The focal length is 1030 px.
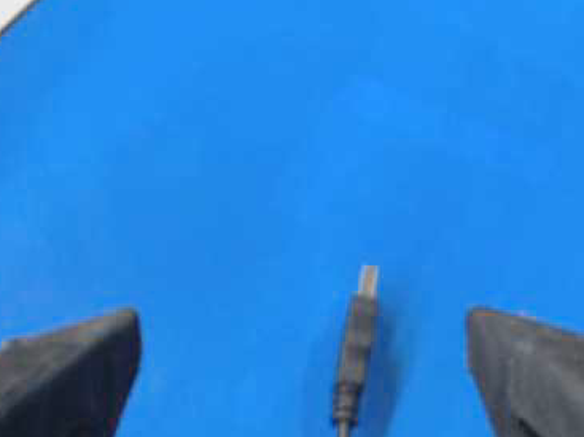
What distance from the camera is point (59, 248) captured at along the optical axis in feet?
0.962

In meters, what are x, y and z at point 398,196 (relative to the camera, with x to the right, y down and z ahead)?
(0.033, -0.007, 0.318)

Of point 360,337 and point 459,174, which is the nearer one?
point 360,337

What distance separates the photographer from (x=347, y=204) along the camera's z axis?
1.032ft

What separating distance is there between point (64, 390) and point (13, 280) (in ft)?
0.573

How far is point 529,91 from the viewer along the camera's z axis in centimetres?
35.7

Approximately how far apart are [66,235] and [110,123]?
0.048 m

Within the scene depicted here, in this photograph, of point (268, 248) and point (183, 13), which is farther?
point (183, 13)

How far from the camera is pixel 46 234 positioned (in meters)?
0.296

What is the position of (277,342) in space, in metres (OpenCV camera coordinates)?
(-0.004, 0.034, 0.278)

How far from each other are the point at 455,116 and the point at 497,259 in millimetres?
61

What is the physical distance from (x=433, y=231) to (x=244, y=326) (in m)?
0.068

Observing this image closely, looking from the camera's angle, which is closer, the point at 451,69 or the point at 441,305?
the point at 441,305

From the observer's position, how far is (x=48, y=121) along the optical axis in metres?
0.326

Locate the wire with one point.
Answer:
[349, 359]

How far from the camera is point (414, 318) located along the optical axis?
287 mm

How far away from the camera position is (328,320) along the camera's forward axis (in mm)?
285

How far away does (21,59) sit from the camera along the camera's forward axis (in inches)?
13.49
